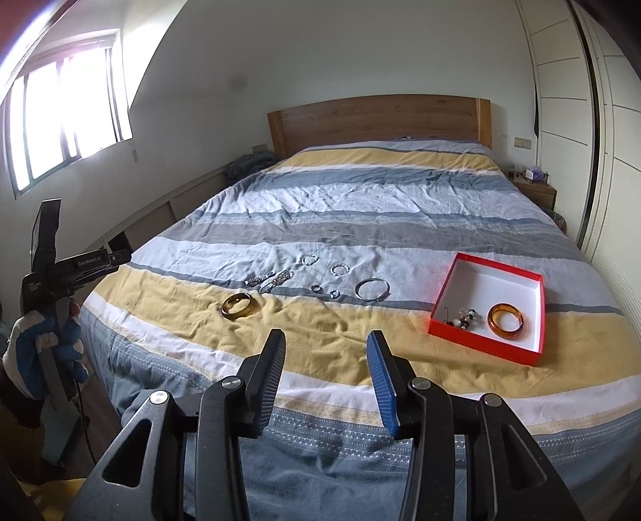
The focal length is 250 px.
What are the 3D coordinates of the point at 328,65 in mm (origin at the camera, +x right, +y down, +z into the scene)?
(17, -1709, 1504)

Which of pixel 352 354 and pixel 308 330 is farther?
pixel 308 330

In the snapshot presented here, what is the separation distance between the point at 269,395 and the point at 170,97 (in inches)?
86.62

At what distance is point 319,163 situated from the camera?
154.9cm

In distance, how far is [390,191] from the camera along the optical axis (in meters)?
0.992

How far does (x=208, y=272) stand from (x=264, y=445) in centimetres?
50.5

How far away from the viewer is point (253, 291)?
542mm

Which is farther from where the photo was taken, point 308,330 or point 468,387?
point 308,330

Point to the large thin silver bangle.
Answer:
(371,289)

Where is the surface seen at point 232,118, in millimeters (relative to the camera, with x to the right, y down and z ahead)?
(-931, -1531, 1980)

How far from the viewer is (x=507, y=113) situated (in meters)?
1.266

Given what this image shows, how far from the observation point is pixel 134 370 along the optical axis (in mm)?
369

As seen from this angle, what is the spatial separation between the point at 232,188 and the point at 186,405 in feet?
4.864

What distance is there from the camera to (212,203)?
1.168m

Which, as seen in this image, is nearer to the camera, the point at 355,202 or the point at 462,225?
the point at 462,225

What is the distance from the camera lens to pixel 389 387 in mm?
77

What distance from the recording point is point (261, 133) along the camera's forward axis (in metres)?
2.031

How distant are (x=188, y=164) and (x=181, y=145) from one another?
0.567ft
